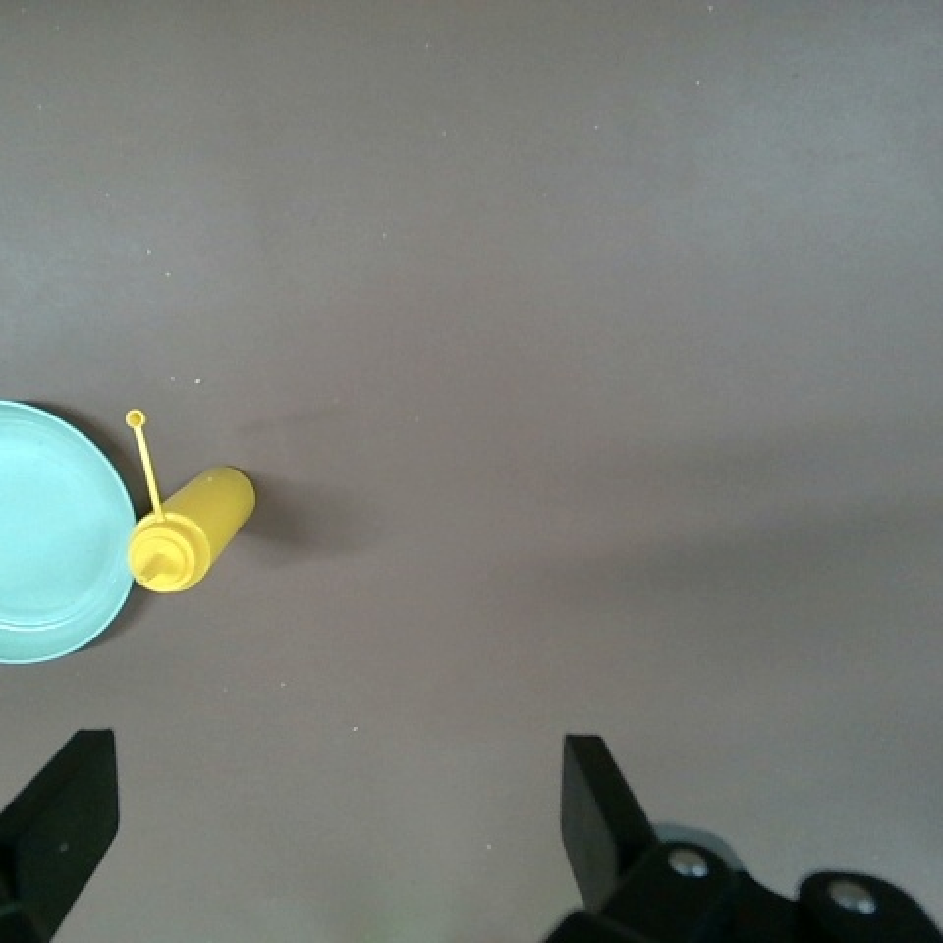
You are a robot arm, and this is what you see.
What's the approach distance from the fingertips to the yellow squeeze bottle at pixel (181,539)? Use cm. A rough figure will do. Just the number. 26
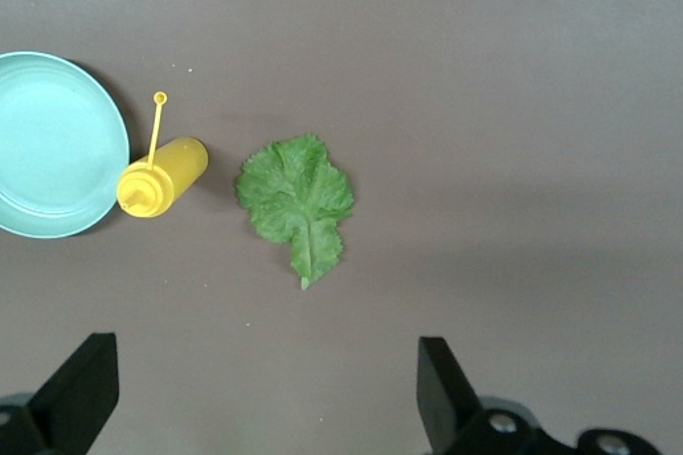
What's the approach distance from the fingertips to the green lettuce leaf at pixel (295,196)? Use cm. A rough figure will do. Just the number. 39
